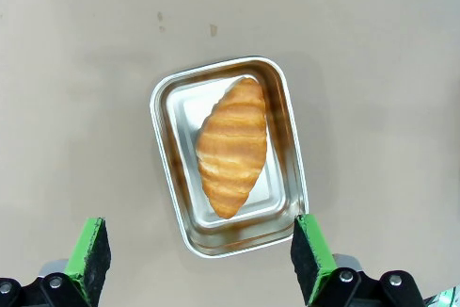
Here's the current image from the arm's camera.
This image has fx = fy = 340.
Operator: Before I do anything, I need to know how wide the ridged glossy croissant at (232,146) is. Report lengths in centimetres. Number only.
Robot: 7.0
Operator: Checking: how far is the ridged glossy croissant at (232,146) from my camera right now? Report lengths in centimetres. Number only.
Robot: 32.0
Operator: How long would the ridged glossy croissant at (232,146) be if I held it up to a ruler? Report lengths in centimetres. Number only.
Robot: 13.5
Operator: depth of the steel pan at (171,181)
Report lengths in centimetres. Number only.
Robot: 34.2
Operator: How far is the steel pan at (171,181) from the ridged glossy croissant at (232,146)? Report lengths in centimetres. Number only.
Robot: 7.3
